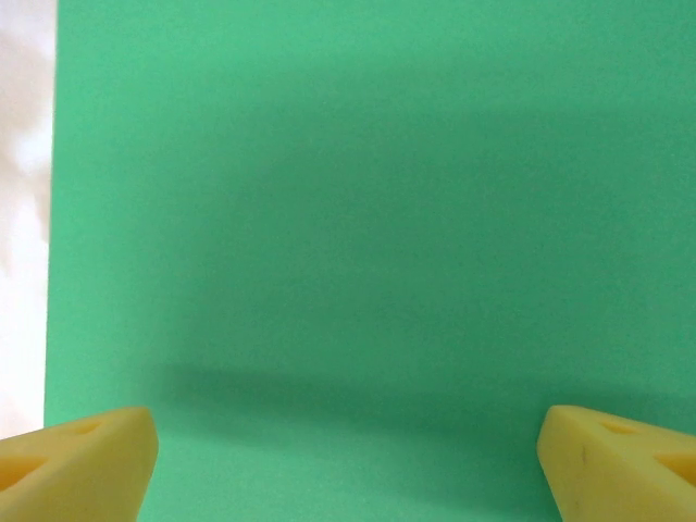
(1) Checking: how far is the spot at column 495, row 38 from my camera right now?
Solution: The depth of the spot at column 495, row 38 is 9.5 cm.
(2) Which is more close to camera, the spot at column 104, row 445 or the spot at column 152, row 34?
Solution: Depth-wise, of the spot at column 104, row 445 and the spot at column 152, row 34, the nearer is the spot at column 104, row 445.
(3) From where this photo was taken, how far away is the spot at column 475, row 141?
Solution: Looking through the camera, the spot at column 475, row 141 is about 9.6 cm away.
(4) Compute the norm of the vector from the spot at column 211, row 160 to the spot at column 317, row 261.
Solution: The distance separating the spot at column 211, row 160 and the spot at column 317, row 261 is roughly 3.7 cm.
